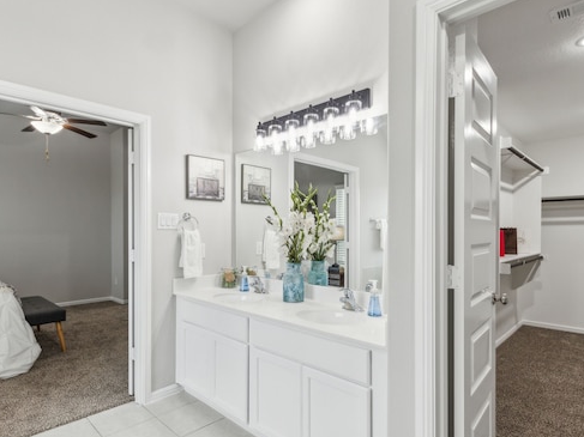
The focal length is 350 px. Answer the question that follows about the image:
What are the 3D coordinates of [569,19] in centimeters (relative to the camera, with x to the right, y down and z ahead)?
(168, -120, 224)

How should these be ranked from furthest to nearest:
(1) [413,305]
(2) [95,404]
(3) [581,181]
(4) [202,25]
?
1. (3) [581,181]
2. (4) [202,25]
3. (2) [95,404]
4. (1) [413,305]

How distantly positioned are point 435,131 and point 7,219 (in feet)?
19.5

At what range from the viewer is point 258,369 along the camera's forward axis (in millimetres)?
2002

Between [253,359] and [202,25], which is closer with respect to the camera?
[253,359]

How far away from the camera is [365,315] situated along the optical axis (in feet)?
6.82

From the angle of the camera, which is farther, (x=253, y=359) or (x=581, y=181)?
(x=581, y=181)

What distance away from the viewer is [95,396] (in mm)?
2614

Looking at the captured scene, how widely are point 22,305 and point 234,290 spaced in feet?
8.45

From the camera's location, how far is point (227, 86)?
10.3 feet

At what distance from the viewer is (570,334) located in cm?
457

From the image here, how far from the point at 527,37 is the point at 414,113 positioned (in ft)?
5.77

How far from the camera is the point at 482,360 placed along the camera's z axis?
5.39 ft

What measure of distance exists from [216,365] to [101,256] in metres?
4.59

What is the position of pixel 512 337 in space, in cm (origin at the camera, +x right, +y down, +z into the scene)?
(276, 149, 445)

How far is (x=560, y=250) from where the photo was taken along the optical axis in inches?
190

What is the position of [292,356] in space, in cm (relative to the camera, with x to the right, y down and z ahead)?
(0, 73, 183)

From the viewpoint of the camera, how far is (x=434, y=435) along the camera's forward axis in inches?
50.1

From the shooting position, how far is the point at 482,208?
1.64 metres

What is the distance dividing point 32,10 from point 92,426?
2.61m

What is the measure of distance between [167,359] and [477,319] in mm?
2196

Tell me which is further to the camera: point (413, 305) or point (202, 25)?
point (202, 25)

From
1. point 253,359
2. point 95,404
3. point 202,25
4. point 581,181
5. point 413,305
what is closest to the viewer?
point 413,305
